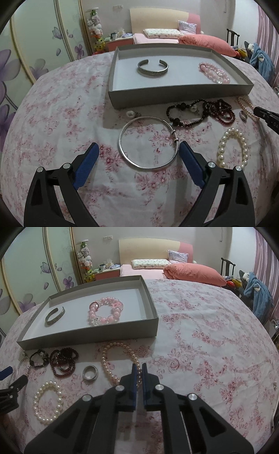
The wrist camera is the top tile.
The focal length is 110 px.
From the lens, the silver cuff at x=153, y=68 is about 22.5 cm away.
The distance of the bed at x=174, y=36 from the small pearl earring at x=129, y=113 is about 186.3 cm.
The grey tray at x=174, y=94 sits 14.4 cm from the camera.
Looking through the camera, the small pearl earring at x=129, y=113 is about 14.7 cm away.
The z-distance from the camera to the spot at pixel x=127, y=93 is 13.5 cm.
In terms of distance to the camera, between the spot at pixel x=104, y=44 and the bed at x=174, y=36 the larger belongs to the spot at pixel x=104, y=44.
